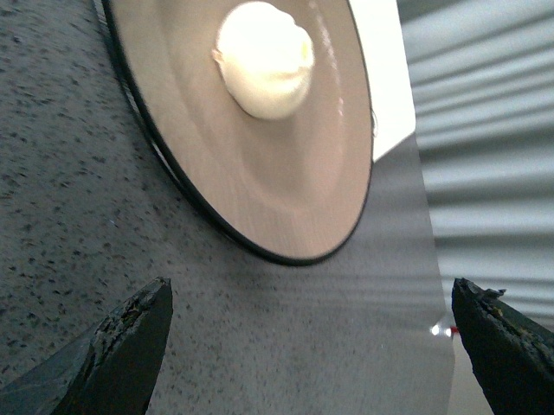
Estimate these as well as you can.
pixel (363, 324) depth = 0.354 m.
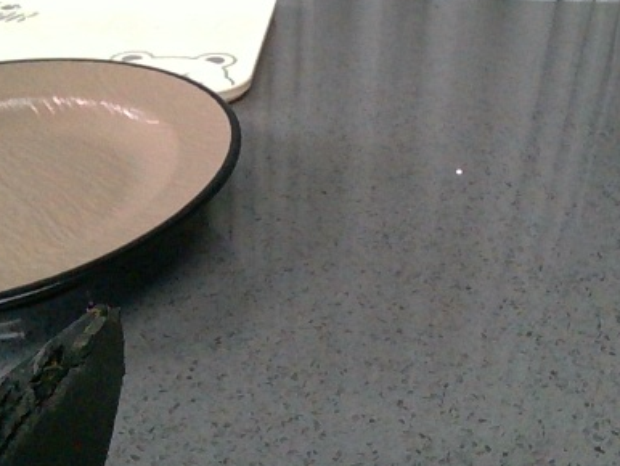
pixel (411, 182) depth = 0.365 m.
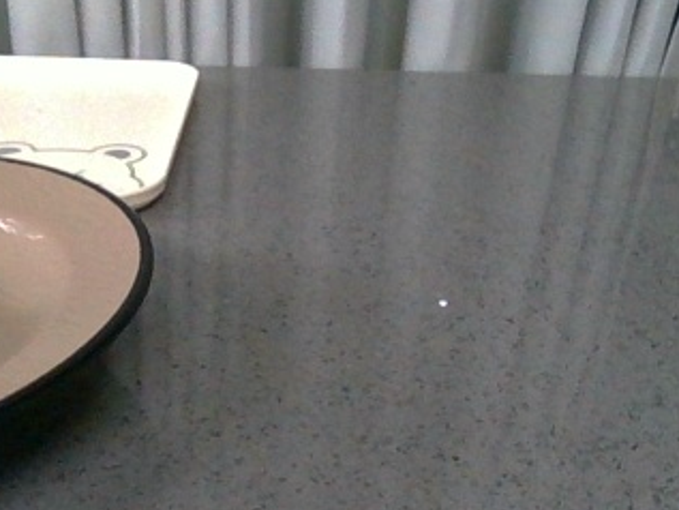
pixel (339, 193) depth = 0.489 m.
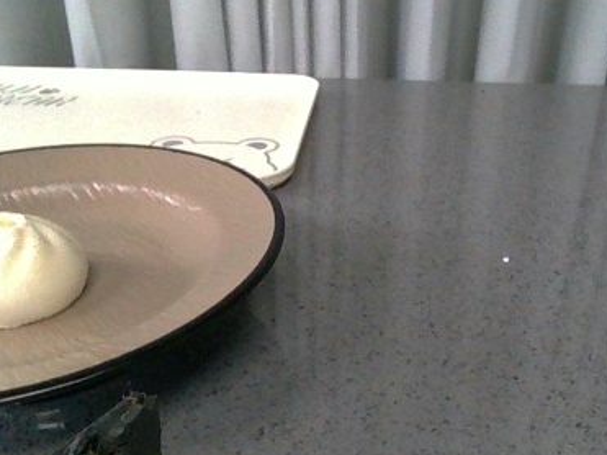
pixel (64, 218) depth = 0.367 m.
